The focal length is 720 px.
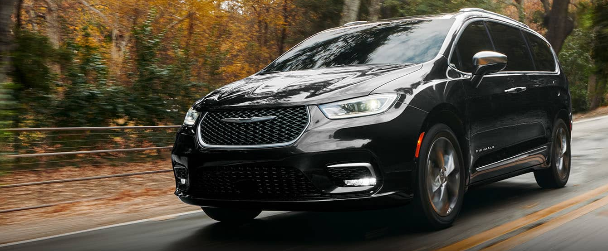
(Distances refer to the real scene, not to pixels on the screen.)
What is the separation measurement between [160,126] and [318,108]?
7.85m

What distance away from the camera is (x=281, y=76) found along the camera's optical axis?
19.7 ft

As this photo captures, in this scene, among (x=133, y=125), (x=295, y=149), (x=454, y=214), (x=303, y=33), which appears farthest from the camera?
(x=303, y=33)

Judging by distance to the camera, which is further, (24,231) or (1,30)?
(1,30)

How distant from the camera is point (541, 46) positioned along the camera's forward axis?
8.43 metres

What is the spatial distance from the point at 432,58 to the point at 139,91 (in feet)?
33.0

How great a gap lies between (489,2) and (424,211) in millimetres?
21756

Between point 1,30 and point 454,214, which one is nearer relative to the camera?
point 454,214

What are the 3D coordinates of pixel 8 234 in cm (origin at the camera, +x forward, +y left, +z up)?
(661, 272, -101)

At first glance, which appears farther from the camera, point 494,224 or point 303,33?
point 303,33

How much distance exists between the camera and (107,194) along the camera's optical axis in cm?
1036

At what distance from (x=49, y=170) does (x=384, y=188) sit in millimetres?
5999

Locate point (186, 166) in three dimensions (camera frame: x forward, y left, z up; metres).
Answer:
(5.58, 0.91, -0.31)

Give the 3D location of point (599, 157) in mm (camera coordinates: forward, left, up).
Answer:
(11446, -4579, -493)

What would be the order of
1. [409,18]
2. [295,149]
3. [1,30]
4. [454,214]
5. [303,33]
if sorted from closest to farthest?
1. [295,149]
2. [454,214]
3. [409,18]
4. [1,30]
5. [303,33]

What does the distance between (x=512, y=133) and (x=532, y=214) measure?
851 mm

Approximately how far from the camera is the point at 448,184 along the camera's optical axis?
19.2 ft

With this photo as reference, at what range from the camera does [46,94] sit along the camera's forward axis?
520 inches

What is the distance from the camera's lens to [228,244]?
553cm

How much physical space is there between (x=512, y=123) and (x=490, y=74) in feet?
2.11

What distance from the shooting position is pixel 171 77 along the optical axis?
612 inches

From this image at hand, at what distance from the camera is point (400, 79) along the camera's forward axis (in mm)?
5417

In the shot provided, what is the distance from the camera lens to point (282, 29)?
86.7ft
